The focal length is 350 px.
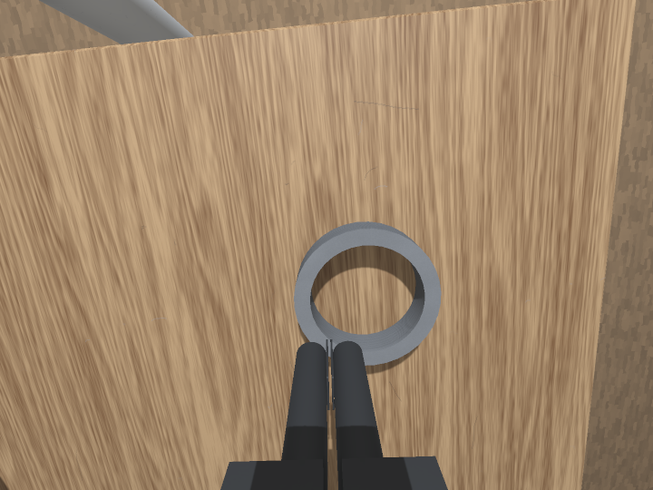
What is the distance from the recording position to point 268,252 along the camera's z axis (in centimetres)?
24.7

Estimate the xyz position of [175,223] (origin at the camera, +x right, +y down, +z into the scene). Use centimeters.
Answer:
(-10.5, -1.5, 24.2)

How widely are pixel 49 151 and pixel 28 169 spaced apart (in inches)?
0.78

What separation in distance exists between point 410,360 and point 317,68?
0.713ft

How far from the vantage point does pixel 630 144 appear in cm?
106.9

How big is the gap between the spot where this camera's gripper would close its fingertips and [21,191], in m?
0.242

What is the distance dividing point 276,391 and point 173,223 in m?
0.150

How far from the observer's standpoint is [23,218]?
240 millimetres

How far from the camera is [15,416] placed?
28.1cm

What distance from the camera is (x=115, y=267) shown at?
25.0 cm

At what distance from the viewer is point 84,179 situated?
0.234 m

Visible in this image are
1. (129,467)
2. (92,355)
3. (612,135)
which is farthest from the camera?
(129,467)

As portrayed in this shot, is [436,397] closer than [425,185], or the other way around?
[425,185]

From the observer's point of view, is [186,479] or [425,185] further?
[186,479]

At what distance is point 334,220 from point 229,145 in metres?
0.085

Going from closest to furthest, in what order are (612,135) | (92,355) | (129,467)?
1. (612,135)
2. (92,355)
3. (129,467)

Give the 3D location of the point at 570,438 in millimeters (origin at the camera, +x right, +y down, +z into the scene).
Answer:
(202, 160, 289)

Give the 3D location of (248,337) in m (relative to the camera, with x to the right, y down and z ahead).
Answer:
(-0.059, 0.070, 0.264)

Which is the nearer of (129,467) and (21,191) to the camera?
(21,191)

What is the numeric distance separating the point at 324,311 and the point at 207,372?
10.4 cm

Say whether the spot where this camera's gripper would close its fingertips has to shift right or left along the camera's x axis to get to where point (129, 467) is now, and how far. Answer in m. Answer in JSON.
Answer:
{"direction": "left", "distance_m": 0.167}

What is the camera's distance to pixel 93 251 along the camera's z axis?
0.247 metres

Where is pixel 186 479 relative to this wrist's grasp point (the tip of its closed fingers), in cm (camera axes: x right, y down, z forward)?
(-12.1, 15.6, 15.8)

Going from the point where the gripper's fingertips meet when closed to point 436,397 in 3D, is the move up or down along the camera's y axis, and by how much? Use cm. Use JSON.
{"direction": "down", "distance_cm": 7.8}

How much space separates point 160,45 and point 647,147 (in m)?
1.393

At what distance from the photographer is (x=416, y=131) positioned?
0.227 metres

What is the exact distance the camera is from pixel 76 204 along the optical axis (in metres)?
0.238
